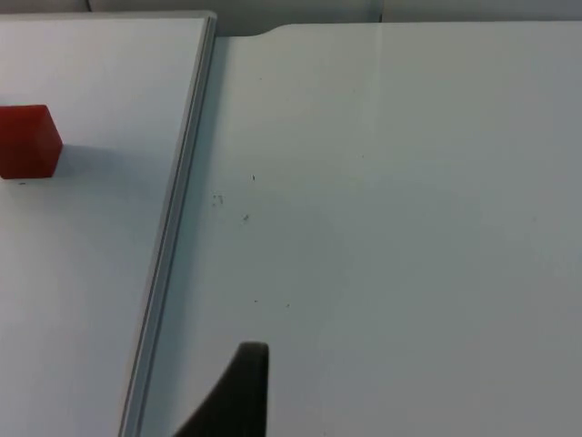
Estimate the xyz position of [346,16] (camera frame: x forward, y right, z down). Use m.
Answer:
(0.754, 0.075, -0.294)

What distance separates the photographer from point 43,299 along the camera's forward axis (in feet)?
1.482

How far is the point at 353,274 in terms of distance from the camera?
46.9 centimetres

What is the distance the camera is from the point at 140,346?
1.392 feet

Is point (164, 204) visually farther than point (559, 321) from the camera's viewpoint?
Yes

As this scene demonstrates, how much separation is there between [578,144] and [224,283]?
385mm

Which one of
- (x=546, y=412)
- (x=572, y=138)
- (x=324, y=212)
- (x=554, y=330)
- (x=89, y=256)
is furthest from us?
(x=572, y=138)

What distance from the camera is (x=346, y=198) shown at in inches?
20.75

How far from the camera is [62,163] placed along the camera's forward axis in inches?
21.88

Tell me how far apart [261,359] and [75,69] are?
0.645m

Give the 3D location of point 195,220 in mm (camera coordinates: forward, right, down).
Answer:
(514, -88, -13)

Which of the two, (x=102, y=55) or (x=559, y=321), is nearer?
(x=559, y=321)

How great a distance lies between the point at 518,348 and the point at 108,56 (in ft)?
1.823

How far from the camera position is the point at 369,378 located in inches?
16.08

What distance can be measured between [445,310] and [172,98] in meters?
0.376

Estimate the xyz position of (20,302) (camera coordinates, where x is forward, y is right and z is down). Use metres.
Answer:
(0.450, -0.217, 0.055)

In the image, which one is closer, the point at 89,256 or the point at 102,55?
the point at 89,256

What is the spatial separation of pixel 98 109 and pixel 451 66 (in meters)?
0.407

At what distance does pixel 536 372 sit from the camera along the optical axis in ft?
1.340

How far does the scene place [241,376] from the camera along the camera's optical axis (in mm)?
98

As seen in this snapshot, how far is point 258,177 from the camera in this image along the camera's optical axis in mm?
548

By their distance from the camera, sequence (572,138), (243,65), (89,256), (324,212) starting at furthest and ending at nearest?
1. (243,65)
2. (572,138)
3. (324,212)
4. (89,256)

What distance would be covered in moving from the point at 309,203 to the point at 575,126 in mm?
297
